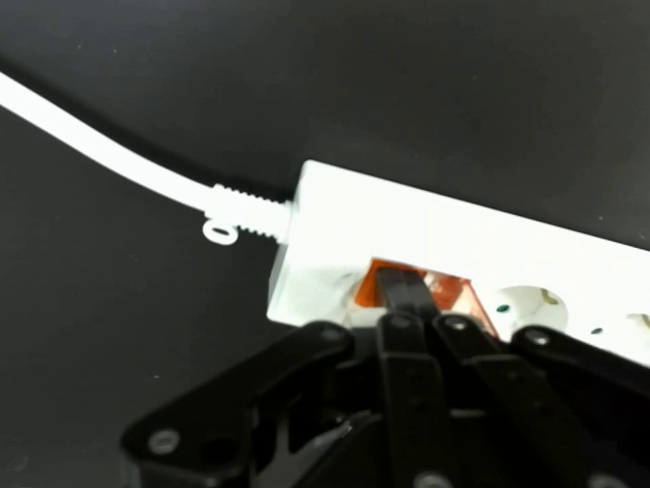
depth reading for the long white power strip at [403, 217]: 18.0 centimeters
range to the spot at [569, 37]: 16.1 centimeters
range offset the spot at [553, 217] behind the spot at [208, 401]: 10.7 centimeters
